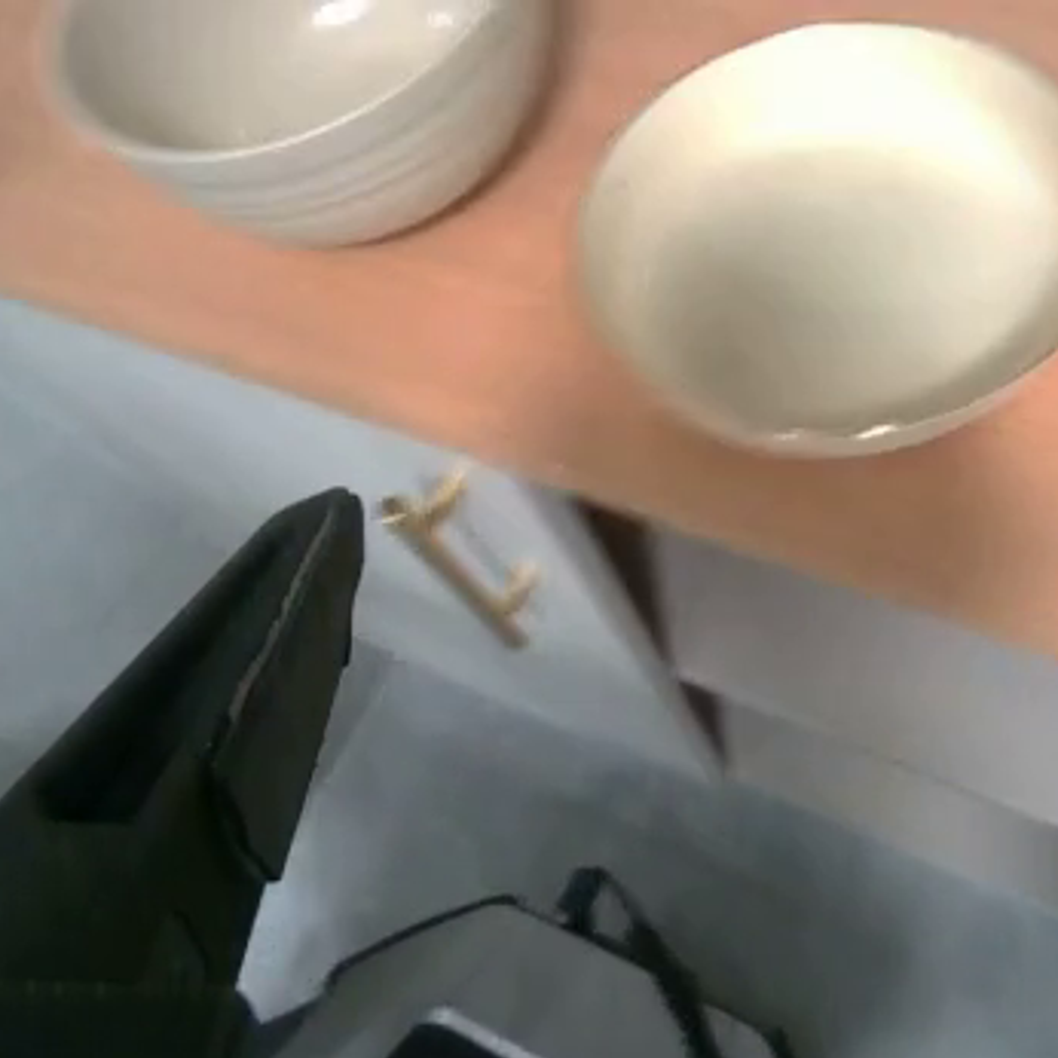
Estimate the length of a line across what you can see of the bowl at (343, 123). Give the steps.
Real size: about 11.9 cm
Edges: (77, 123), (524, 123)
Apparent size = 524 - 77 = 447 px
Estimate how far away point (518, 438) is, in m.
0.277
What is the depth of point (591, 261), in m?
0.276
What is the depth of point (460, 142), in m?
0.282
